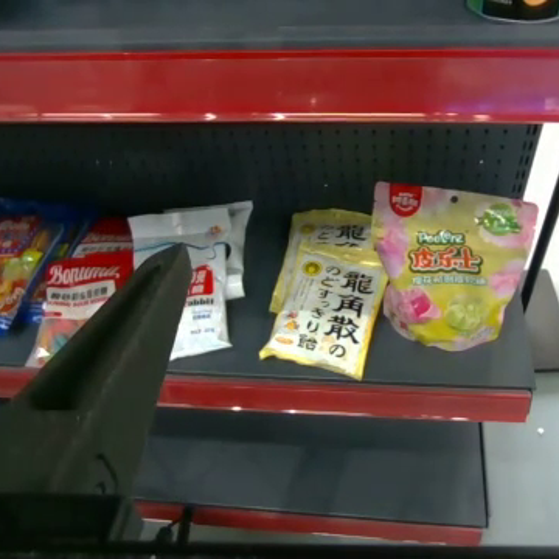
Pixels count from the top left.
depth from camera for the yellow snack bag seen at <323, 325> 638 mm from the camera.
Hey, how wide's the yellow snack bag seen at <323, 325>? I'd say 117 mm.
